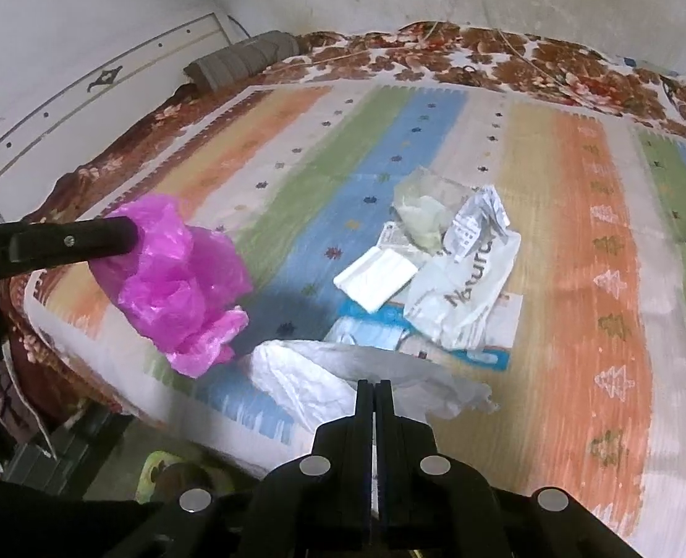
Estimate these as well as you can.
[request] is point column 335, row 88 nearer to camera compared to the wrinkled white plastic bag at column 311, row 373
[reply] No
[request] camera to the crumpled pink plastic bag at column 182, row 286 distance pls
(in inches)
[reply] I'd say 6.3 in.
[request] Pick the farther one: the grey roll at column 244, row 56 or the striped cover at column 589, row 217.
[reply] The grey roll is more distant.
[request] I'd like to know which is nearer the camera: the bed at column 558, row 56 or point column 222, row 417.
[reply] That's point column 222, row 417.
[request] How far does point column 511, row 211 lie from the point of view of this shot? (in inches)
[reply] Around 18.5 in.
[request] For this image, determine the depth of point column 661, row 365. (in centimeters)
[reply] 27.7 cm.
